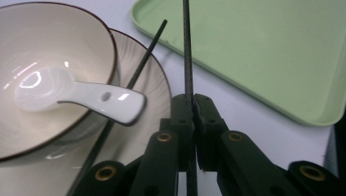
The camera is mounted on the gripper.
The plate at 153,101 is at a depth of 6.5 in.
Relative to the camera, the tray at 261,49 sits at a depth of 8.9 in.
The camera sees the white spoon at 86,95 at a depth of 3.8 in.
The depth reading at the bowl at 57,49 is 5.7 in.
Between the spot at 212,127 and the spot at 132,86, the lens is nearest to the spot at 212,127.
